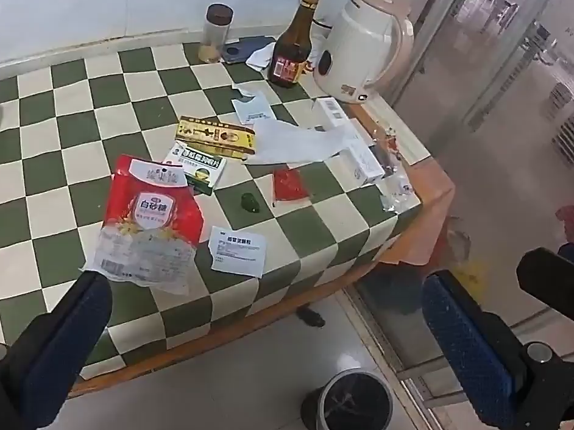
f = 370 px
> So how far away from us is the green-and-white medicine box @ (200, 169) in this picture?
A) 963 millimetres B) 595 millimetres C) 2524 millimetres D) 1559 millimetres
B
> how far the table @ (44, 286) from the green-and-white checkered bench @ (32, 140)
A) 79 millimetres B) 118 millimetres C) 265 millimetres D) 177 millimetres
C
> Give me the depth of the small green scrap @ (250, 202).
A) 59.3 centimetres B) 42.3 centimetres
A
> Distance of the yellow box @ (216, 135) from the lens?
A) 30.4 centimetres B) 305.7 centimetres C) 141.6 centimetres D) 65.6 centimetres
D
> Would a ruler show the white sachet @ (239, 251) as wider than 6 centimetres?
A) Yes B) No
A
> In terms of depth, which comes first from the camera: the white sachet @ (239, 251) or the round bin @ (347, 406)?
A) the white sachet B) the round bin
A
